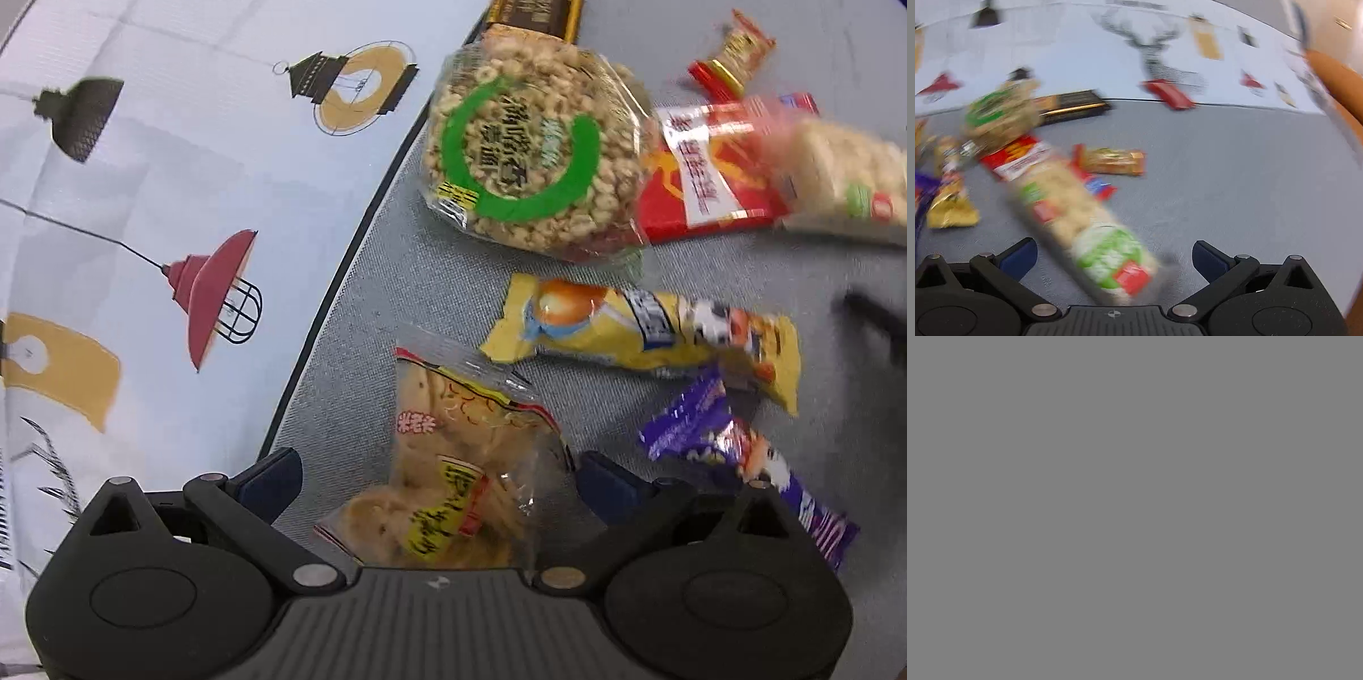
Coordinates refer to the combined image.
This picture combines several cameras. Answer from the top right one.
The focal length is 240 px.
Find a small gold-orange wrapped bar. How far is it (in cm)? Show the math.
Position in the image: (1113, 161)
Edge pixels: (1071, 156), (1145, 164)
Apparent span = √((1145 - 1071)² + (164 - 156)²) = 74 px
True span ≈ 6.7 cm
Depth = focal length × true span / apparent span = 240 × 6.7 / 74 = 21.7 cm
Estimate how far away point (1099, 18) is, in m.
0.350
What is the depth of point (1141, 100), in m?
0.328
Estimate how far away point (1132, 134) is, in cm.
26.0
